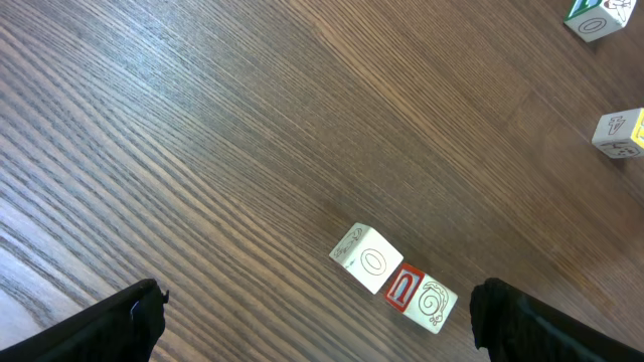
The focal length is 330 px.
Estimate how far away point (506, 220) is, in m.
0.262
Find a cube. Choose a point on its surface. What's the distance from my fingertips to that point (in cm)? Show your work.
Where the fingertips would meet: pixel (320, 297), depth ≈ 9.5 cm
Cube: pixel (363, 251), depth ≈ 19.8 cm
Ahead = object depth - fingertip depth = 19.8 - 9.5 = 10.3 cm
Right of the fingertips ≈ 2.5 cm
Down from the fingertips ≈ 0.9 cm
Straight-line distance = sqrt(ahead^2 + right^2 + down^2) = sqrt(10.3^2 + 2.5^2 + 0.9^2) = 10.6 cm
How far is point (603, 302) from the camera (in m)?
0.288
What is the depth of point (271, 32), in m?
0.216
